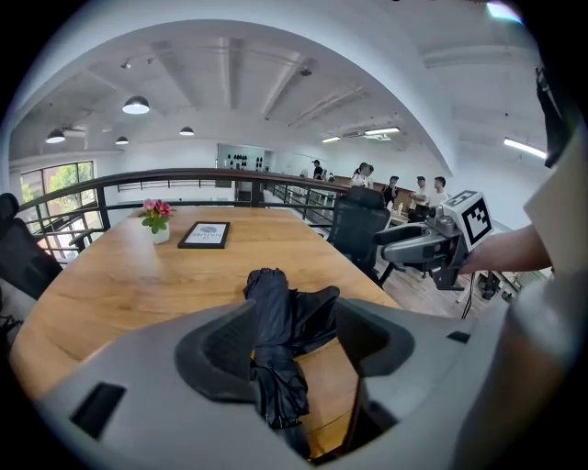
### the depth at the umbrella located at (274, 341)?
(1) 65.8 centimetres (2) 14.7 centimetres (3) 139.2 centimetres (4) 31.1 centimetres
(2) 14.7 centimetres

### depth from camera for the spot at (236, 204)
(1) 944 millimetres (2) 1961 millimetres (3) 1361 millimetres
(1) 944 millimetres

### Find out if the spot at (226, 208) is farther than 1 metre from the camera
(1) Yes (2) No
(2) No

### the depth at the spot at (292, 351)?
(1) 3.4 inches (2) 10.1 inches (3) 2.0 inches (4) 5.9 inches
(4) 5.9 inches

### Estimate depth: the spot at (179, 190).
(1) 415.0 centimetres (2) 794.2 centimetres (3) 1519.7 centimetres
(1) 415.0 centimetres

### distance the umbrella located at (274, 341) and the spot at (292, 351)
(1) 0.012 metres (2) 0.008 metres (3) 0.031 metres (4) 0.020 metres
(3) 0.031 metres

